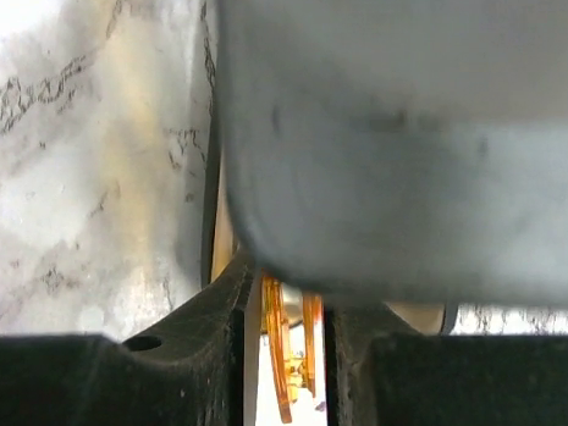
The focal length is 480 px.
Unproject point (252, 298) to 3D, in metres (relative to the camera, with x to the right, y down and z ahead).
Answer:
(-0.007, 0.018, 0.103)

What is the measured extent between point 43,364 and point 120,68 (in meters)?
0.166

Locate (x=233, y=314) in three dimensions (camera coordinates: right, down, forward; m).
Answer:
(-0.009, 0.019, 0.091)

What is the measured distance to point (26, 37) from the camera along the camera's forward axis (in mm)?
166

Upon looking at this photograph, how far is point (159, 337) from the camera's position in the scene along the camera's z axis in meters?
0.080

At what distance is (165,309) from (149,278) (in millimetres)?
15

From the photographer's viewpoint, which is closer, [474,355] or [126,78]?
[474,355]

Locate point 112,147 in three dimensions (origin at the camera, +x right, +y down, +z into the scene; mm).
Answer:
(-64, -25, 184)

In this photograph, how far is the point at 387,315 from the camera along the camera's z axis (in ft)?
0.288

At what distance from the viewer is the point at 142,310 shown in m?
0.201

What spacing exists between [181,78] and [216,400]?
0.498ft

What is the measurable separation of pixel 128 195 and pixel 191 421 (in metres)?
0.147

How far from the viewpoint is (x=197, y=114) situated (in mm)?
196

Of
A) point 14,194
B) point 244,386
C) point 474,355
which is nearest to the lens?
point 474,355

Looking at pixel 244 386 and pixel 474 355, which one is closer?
pixel 474 355

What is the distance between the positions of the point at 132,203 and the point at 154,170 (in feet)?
0.050

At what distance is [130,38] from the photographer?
0.180m

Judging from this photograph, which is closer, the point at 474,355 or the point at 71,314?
the point at 474,355

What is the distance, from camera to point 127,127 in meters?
0.186

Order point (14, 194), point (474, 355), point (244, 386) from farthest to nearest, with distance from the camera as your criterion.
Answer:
point (14, 194), point (244, 386), point (474, 355)

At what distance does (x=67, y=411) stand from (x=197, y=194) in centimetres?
17.0

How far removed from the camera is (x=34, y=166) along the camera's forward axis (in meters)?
0.174

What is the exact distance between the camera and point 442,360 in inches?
1.25
